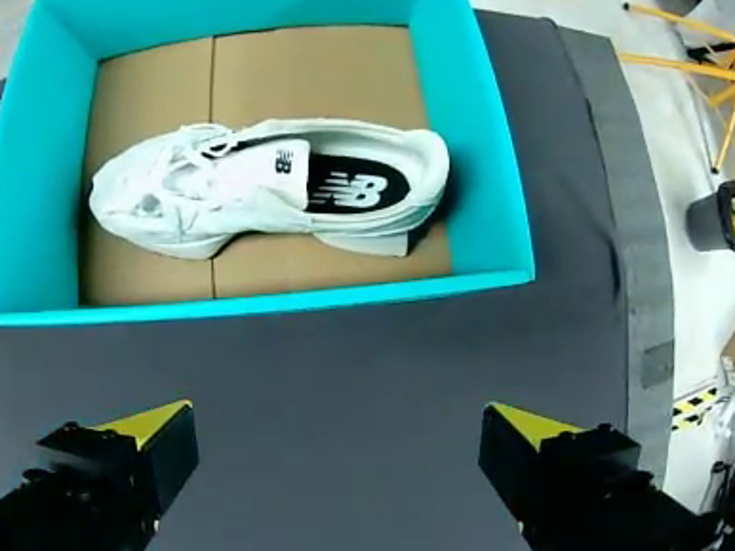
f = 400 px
Query: What's the white sneaker at <355, 183>'s width? (Unit: centimeters) No need to be exact. Write numbers in words.
Result: eight centimetres
Query: Depth reading at the white sneaker at <355, 183>? (Unit: centimeters) No need to be exact. Write numbers in words.
Result: thirty centimetres
